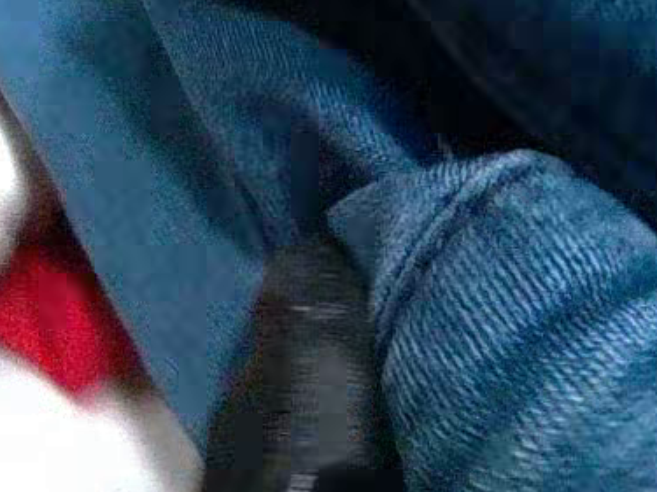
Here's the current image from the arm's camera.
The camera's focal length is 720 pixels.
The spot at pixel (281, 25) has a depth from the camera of 3.6 inches.
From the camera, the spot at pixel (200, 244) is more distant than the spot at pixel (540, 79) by 2.1 inches.
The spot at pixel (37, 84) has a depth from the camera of 6.0 inches.
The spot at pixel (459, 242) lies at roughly 2.4 inches from the camera.
